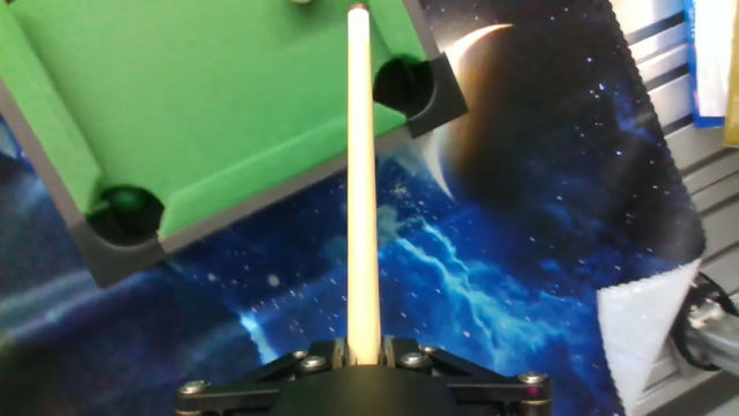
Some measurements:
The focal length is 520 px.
Q: Could you check which is nearer to the camera, point [663, 343] or point [277, 133]?
A: point [277, 133]
Q: Could you check which is nearer to the camera, point [641, 191] or point [59, 398]?
A: point [59, 398]
Q: Could you check which is nearer to the camera, point [669, 41] or point [437, 59]?
A: point [437, 59]
Q: What's the range from the camera to point [335, 29] in inches? Digits only.
A: 12.1
